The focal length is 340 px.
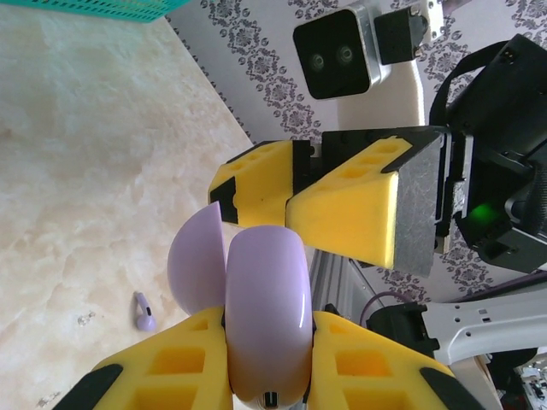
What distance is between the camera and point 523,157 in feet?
0.684

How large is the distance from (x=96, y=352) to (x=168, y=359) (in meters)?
0.210

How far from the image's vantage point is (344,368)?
2.73 inches

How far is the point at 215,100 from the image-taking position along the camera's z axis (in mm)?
572

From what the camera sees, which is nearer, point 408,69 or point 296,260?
point 296,260

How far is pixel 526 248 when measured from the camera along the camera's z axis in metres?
0.227

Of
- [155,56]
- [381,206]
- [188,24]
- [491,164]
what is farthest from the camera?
[188,24]

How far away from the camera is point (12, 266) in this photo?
0.220 meters

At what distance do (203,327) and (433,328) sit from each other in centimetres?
40.0

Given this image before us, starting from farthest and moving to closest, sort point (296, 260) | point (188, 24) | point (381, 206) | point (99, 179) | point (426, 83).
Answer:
point (188, 24)
point (426, 83)
point (99, 179)
point (381, 206)
point (296, 260)

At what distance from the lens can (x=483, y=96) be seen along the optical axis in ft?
0.648

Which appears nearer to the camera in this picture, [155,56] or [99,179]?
[99,179]

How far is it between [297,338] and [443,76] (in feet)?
2.038

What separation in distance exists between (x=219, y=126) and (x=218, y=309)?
48.4cm

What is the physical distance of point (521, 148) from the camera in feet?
0.657

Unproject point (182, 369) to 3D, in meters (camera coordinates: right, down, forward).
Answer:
(-0.018, 0.034, 0.071)

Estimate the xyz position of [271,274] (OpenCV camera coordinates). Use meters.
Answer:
(0.001, 0.014, 0.073)

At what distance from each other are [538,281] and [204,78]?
738 millimetres

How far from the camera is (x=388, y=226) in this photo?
116 millimetres

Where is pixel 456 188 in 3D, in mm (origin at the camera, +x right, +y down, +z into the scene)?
(87, -9, 154)

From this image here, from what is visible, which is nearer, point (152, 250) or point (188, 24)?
point (152, 250)

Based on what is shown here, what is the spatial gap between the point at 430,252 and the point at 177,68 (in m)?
0.486

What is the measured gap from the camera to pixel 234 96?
0.670 m
